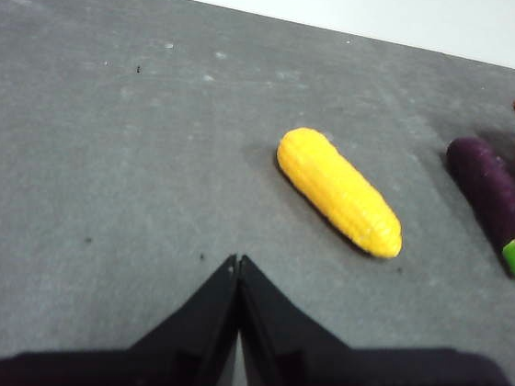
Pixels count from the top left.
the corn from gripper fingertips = 19.4 cm
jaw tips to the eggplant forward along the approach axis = 22.7 cm
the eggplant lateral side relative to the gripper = right
